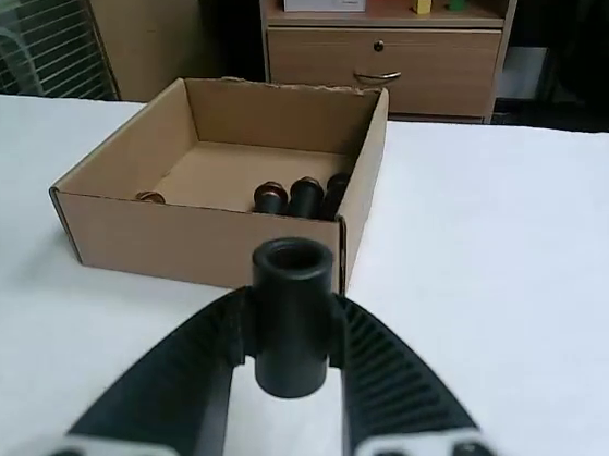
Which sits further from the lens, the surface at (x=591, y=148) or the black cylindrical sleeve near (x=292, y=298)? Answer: surface at (x=591, y=148)
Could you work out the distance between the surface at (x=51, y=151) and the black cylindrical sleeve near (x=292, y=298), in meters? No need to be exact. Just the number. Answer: 0.36
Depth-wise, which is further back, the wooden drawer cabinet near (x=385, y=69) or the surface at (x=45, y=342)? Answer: wooden drawer cabinet near (x=385, y=69)
